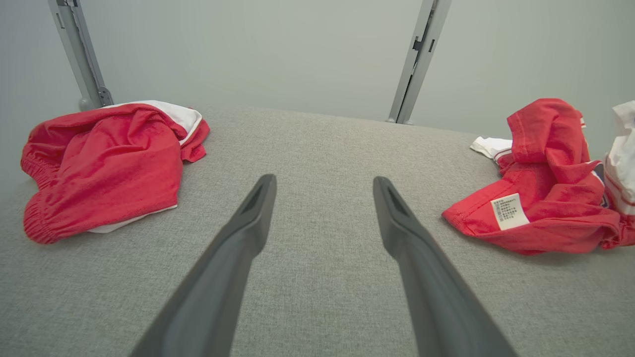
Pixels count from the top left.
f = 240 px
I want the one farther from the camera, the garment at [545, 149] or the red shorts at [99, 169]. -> That would be the garment.
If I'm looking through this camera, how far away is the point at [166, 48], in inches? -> The point at [166, 48] sits about 28.2 in away.
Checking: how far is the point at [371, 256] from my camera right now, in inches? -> Looks like 8.5 in.
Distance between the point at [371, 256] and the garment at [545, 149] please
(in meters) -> About 0.270 m.
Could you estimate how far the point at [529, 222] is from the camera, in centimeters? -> Roughly 21.7 cm.
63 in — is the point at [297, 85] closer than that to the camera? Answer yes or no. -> yes
